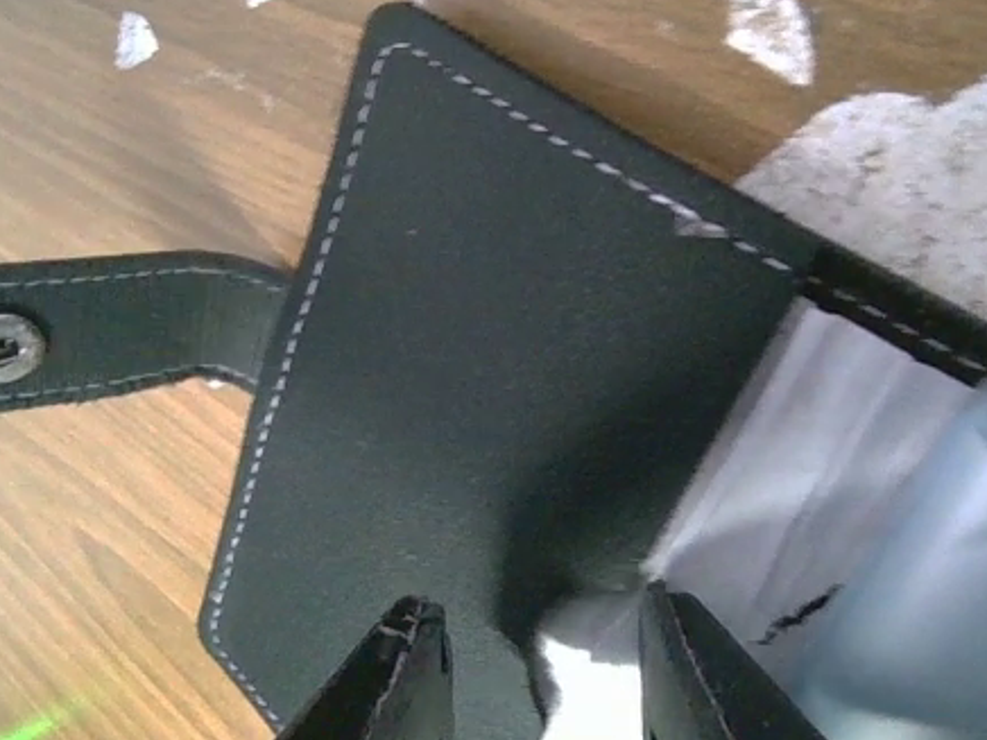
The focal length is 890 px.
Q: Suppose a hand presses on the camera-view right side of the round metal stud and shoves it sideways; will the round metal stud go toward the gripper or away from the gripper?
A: Away from the gripper
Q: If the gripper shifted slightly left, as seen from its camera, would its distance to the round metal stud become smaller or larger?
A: Smaller
